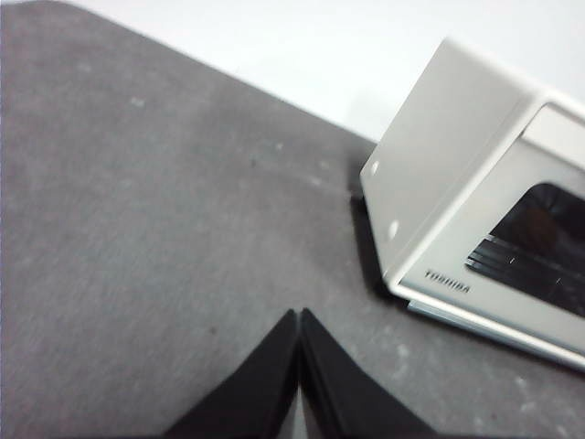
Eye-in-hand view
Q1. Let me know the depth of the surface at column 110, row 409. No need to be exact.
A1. It's about 0.20 m away.

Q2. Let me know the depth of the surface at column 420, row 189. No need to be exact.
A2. It's about 0.34 m away.

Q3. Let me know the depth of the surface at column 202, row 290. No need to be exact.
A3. It's about 0.28 m away.

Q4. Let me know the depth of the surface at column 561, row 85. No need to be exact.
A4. It's about 0.69 m away.

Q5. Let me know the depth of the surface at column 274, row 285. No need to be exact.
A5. It's about 0.32 m away.

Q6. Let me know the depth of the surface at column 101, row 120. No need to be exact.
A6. It's about 0.40 m away.

